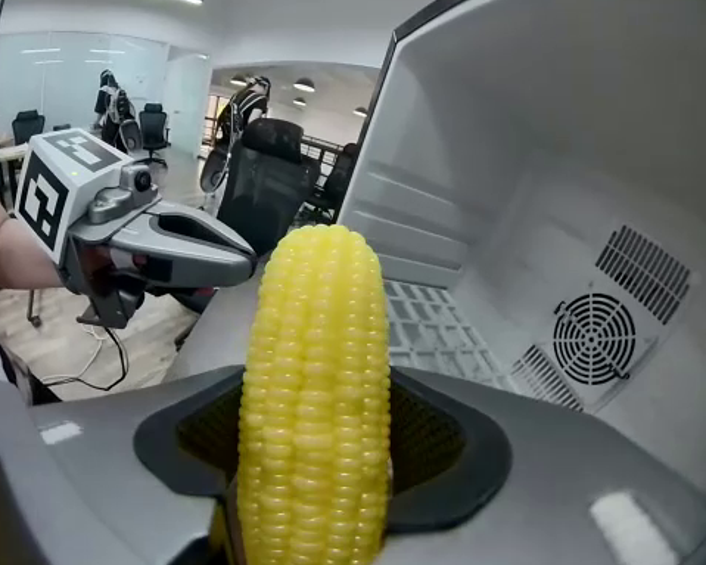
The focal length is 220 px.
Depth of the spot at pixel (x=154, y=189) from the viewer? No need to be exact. 14 cm.
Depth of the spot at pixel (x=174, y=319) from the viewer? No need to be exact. 114 cm.
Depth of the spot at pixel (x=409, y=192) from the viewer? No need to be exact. 22 cm.
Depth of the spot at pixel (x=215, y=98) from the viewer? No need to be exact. 311 cm.
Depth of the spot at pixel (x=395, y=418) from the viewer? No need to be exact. 9 cm.
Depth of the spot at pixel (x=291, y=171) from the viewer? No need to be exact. 94 cm.
